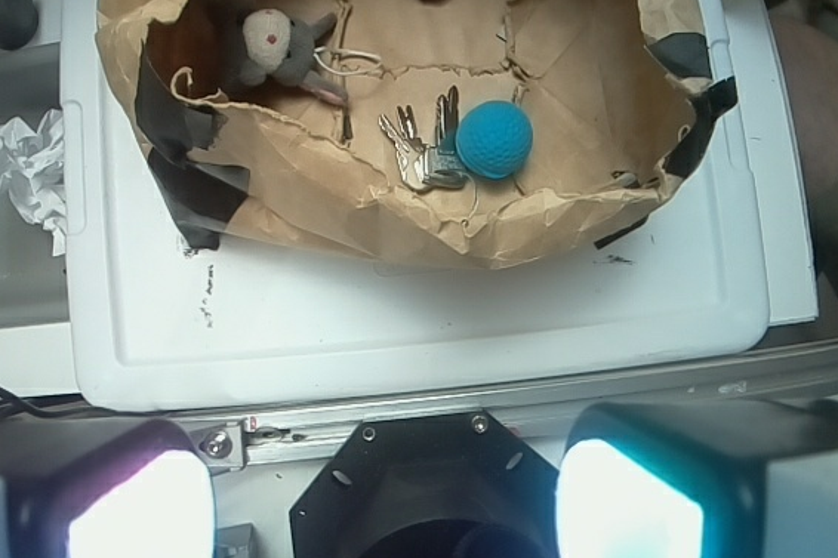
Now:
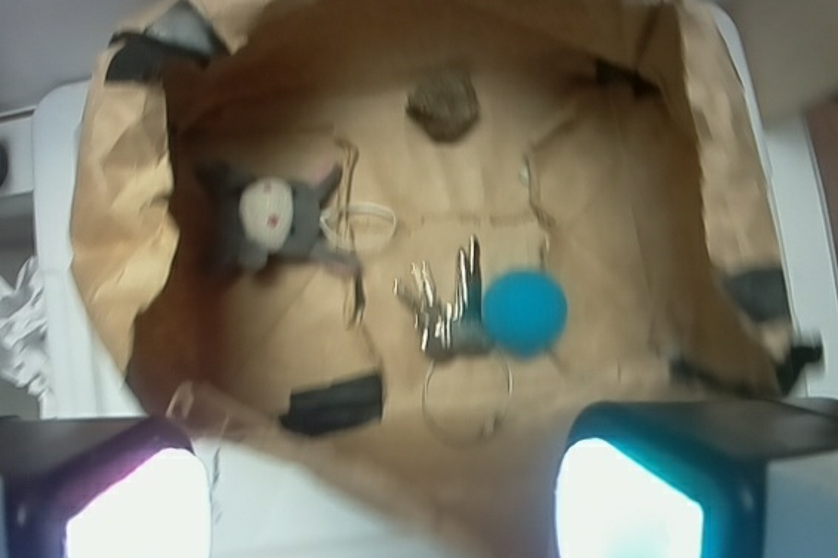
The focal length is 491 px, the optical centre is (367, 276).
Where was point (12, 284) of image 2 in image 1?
[34, 130]
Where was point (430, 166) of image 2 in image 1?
[416, 22]
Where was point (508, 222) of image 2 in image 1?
[485, 74]
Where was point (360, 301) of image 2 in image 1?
[347, 132]
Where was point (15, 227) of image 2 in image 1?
[41, 78]
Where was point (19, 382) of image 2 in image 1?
[34, 220]
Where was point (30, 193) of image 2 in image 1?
[57, 42]
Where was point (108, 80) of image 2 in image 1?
out of view
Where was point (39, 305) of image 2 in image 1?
[58, 148]
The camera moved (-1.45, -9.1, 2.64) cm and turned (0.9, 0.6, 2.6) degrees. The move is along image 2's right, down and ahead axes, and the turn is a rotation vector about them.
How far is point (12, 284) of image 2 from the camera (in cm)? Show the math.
In image 1: (34, 130)
Lens distortion: too large to triangulate
Depth: about 29.0 cm
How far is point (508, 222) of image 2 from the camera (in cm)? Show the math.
In image 1: (485, 74)
Lens distortion: small
With the camera's turn undone = (485, 74) rotated by (-0.9, -0.6, -2.6) degrees = (470, 78)
Disparity in y = 78 - 222 = -144 px
Pixels from centre = 78 - 276 = -198 px
Depth = (focal length * move down - pixels from centre * move ahead) / disparity = (491 * (-9.1) - (-198) * 2.64) / (-144) = (-4468.1 - (-522.72)) / (-144) = -3945.38 / (-144) = 27.4 cm
